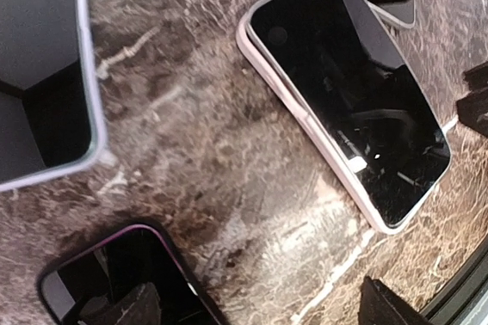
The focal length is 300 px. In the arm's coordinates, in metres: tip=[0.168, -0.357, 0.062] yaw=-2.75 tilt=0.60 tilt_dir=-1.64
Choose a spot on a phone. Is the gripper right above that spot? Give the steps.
Phone: pixel (314, 39)
Spot straight below the gripper: (230, 262)
Gap right in the picture ≈ 0.040 m
Gap up in the picture ≈ 0.112 m
Picture right, in the arm's axes = (cos(yaw), sin(yaw)) = (cos(-2.75), sin(-2.75)) = (-0.924, -0.382)
Picture up, in the arm's axes = (-sin(yaw), cos(yaw)) = (0.382, -0.924)
Move = gap right · picture right + gap up · picture up = 0.040 · (-0.924, -0.382) + 0.112 · (0.382, -0.924) = (0.006, -0.119) m
New position = tip + move = (0.168, -0.357) + (0.006, -0.119) = (0.174, -0.476) m
Distance to move = √(0.006² + (-0.119)²) = 0.119 m
Lined up (within 0.02 m)? 0.119 ≥ 0.02, so no
